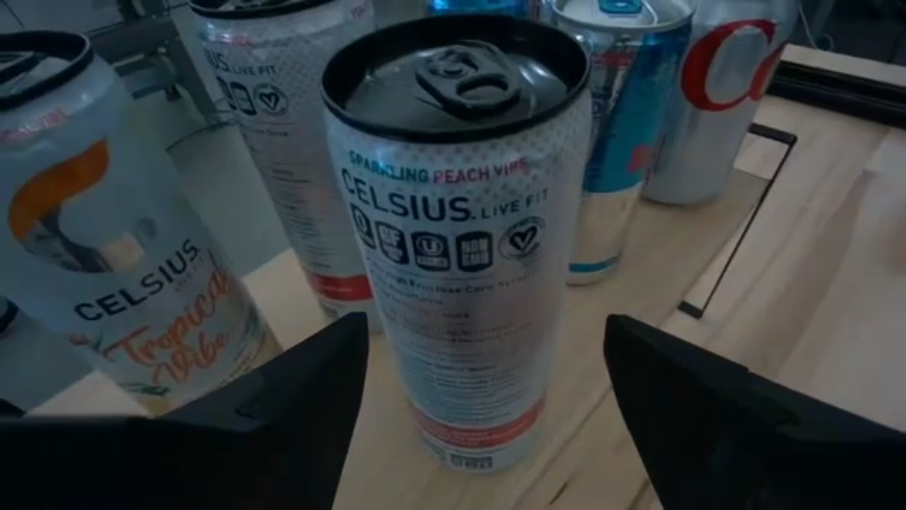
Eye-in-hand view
In a re-render with exponential distance fog, which would show weaker contrast, the white canned beverage seen at (272, 41) or the can seen at (457, 98)?
A) the white canned beverage
B) the can
A

Would a depth camera at this viewpoint give the white canned beverage seen at (272, 41) a lesser depth reading than the can seen at (457, 98)?
A) no
B) yes
A

In a sideways sweep starting at the far right edge of the camera view, does the gripper line up with the white canned beverage seen at (272, 41) before or after its current spot?
A) after
B) before
A

If the gripper's lateral error is its position minus the white canned beverage seen at (272, 41)'s, with rightward positive in the camera view, is that error negative or positive?
A) negative
B) positive
B

